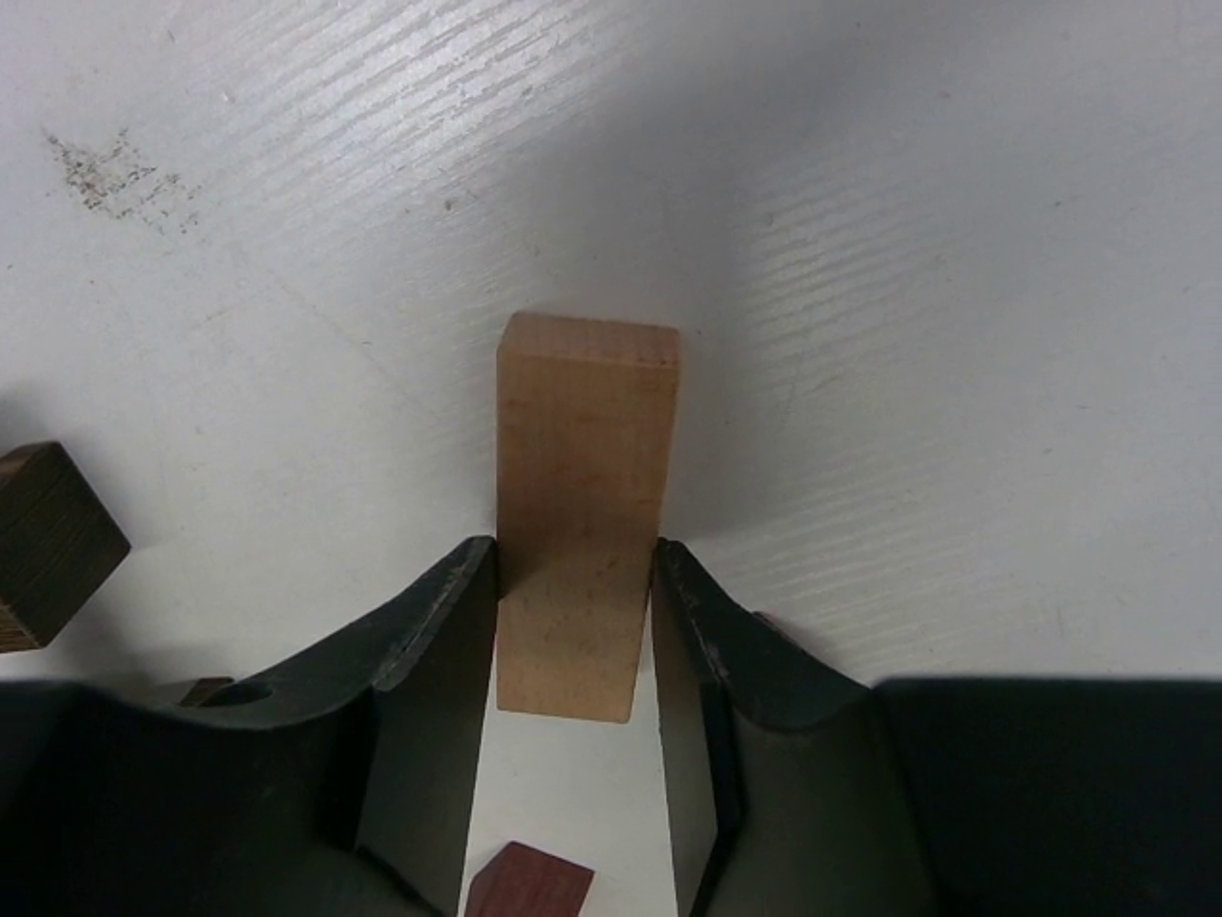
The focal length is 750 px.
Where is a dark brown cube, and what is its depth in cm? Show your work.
Position in the image: (48, 545)
Endpoints: (64, 451), (64, 625)
Span in the image = 625 − 451 = 174 px
Actual span ≈ 3.5 cm
Depth = focal length × actual span ÷ span in the image = 750 × 3.5 ÷ 174 = 15.1 cm
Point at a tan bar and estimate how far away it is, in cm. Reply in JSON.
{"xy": [589, 440], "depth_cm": 12.7}
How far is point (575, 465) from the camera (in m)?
0.130
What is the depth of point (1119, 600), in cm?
15.8
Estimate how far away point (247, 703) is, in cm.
6.7
